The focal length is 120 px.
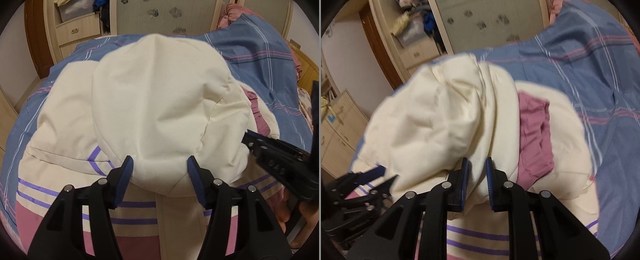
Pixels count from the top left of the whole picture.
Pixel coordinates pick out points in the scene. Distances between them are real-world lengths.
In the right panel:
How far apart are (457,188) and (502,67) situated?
44.1cm

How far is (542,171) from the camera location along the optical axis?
0.355ft

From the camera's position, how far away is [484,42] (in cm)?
74.7

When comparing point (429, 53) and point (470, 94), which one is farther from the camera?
point (429, 53)

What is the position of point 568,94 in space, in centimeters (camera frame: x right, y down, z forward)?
(23.7, -9.5, 25.2)

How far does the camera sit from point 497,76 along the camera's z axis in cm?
17.5

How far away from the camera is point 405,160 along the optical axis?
0.348ft

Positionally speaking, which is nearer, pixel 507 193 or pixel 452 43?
pixel 507 193

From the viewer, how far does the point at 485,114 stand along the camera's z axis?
0.421 ft

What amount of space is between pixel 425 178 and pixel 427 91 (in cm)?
9.2

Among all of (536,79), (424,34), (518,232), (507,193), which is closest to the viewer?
(518,232)

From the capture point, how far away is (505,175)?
87 millimetres

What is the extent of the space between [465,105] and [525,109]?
7.3 cm

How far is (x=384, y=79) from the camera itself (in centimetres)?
151.8

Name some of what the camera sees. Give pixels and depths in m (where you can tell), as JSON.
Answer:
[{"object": "cream jacket", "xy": [440, 124], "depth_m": 0.108}, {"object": "pink cuff", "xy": [536, 139], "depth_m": 0.125}, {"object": "low wooden cabinet", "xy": [338, 136]}]

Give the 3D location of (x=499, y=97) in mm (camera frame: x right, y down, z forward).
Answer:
(27, -42, 151)

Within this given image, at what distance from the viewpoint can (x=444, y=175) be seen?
10.2cm

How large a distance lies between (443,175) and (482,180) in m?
0.036
